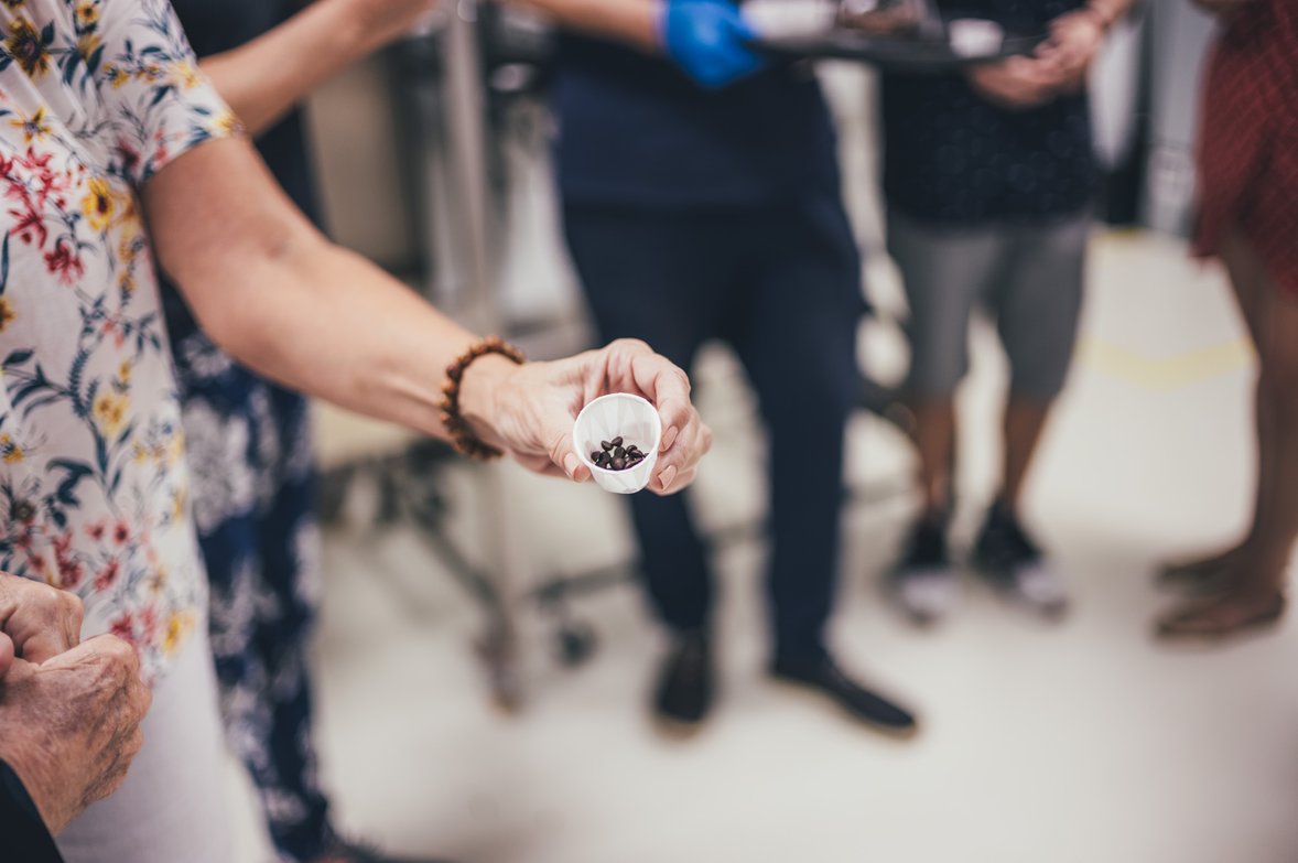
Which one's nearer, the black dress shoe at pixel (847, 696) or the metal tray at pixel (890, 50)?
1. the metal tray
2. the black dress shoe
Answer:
1. the metal tray
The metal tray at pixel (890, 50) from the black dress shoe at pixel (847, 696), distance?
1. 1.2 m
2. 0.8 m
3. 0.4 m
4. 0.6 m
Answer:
1. 1.2 m
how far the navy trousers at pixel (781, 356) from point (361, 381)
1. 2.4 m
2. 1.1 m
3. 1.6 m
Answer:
2. 1.1 m
